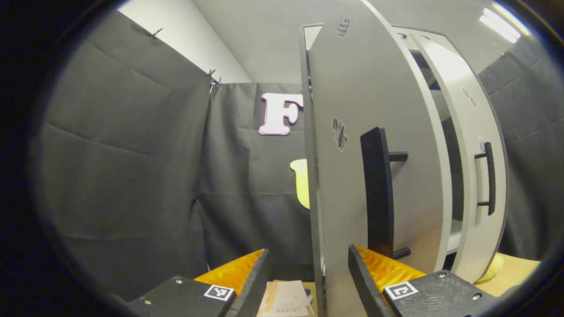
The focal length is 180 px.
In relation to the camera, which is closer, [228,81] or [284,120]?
[284,120]

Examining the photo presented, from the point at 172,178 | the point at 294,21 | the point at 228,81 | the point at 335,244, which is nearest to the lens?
the point at 335,244

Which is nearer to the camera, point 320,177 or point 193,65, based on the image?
point 320,177

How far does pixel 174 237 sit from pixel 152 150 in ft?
1.46

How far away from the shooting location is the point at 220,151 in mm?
957

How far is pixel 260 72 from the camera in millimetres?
2629

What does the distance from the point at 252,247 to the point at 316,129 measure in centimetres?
74.4

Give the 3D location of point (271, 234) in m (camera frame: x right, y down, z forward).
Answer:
(-0.059, 0.414, 0.806)

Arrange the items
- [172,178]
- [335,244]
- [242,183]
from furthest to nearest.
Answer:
[242,183] → [172,178] → [335,244]

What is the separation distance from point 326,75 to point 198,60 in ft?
5.63

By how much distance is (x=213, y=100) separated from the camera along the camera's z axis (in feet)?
3.56

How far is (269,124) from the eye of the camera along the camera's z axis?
40.84 inches

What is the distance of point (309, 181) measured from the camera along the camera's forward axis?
13.80 inches

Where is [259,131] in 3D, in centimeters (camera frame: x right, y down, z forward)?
(-13.2, -17.4, 101.2)

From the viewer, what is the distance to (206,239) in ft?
2.65

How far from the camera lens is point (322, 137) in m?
0.34

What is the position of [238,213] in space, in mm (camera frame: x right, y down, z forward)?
(-223, 306, 843)

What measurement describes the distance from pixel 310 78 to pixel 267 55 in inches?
92.32

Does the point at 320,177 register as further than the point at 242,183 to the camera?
No

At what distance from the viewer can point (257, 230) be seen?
0.81 meters

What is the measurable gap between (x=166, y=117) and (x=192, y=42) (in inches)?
47.82

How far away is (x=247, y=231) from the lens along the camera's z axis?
0.81m

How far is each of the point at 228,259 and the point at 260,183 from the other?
498 millimetres
